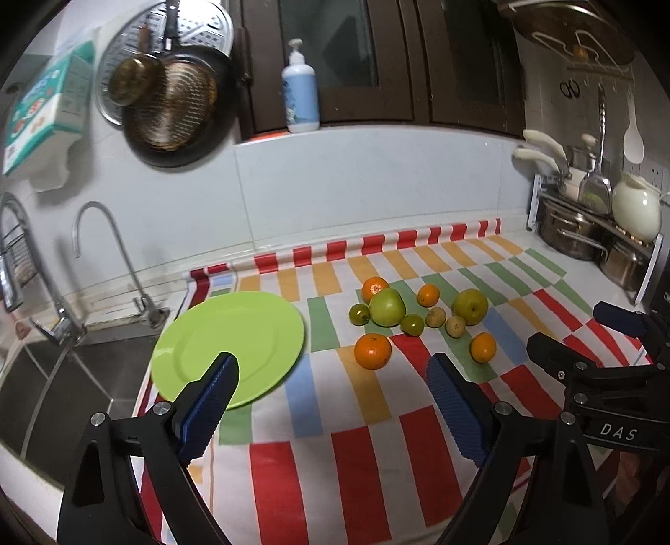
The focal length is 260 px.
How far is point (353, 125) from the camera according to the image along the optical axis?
1.461 feet

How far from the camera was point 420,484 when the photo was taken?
0.528ft

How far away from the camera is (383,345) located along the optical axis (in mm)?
272

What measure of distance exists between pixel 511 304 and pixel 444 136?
0.353 meters

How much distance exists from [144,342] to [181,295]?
0.124 meters

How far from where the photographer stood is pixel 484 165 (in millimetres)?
476

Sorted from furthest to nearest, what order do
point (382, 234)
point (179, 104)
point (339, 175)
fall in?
point (382, 234)
point (339, 175)
point (179, 104)

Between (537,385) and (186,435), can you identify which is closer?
(186,435)

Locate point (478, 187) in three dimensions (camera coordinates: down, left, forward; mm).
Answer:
(-229, -342, 503)

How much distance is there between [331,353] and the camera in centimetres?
30.6

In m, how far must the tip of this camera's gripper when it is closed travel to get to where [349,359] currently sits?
0.174

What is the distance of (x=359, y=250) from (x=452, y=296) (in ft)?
0.677

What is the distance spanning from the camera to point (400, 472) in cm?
17.5

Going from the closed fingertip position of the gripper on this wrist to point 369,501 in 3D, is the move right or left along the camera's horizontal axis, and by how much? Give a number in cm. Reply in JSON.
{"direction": "right", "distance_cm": 3.1}

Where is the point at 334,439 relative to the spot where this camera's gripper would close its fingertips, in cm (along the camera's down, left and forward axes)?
(11.0, -0.3, 8.0)

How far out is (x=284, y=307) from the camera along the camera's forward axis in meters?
0.363

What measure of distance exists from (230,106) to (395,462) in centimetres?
51.6

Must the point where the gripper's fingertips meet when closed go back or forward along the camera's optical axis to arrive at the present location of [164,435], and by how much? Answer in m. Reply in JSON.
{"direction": "back", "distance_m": 0.076}

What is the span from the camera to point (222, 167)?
0.389 metres

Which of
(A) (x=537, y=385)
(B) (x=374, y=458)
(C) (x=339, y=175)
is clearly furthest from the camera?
(C) (x=339, y=175)

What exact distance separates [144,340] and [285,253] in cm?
32.1

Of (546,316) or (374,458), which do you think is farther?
(546,316)

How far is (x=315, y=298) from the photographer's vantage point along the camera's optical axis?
1.328 feet

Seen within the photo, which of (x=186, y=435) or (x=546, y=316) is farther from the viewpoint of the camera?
(x=546, y=316)

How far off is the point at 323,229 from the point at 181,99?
14.10 inches

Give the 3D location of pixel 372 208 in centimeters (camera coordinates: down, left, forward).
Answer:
(-15.0, -8.1, 49.0)

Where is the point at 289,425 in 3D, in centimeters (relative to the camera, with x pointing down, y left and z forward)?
(13.9, 4.2, 22.6)
